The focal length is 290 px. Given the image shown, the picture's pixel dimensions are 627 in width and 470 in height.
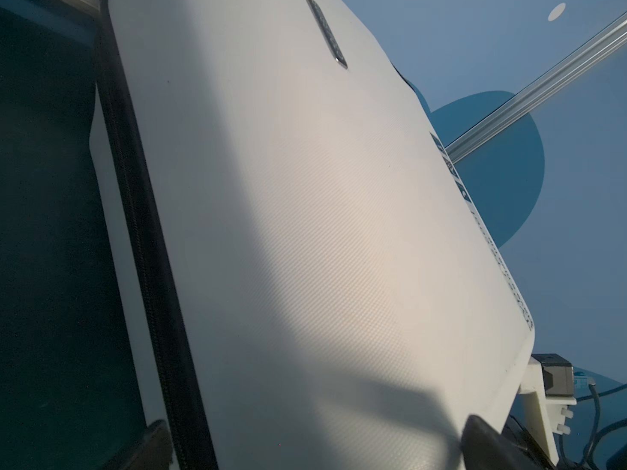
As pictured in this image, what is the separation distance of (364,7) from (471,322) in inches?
16.73

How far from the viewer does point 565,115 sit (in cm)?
63.6

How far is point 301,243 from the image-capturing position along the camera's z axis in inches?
3.66

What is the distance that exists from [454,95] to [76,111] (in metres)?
0.651

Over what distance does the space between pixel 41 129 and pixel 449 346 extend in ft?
1.129

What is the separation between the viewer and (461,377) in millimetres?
108

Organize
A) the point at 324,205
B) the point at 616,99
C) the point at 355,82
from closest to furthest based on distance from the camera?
the point at 324,205 → the point at 355,82 → the point at 616,99

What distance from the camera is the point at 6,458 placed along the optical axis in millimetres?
160

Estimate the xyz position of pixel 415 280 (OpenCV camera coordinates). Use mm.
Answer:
(41, 17, 114)

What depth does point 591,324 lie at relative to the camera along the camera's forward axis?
0.566 meters

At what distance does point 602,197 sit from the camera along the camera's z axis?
22.80 inches

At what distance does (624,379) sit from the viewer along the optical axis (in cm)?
52.4

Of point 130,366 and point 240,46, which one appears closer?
point 240,46

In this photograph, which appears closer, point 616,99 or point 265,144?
point 265,144

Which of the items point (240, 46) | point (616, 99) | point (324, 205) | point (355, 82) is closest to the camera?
point (324, 205)

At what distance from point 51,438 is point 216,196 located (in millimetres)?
198

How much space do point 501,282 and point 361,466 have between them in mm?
193

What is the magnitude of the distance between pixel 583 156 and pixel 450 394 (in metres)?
0.755

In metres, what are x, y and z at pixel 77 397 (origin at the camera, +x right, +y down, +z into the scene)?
(-0.160, 0.103, 0.191)

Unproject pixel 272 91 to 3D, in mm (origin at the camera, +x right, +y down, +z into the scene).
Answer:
(-16, -51, 115)

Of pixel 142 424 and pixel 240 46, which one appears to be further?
pixel 142 424

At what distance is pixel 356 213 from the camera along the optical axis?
0.347ft

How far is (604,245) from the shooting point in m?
0.568
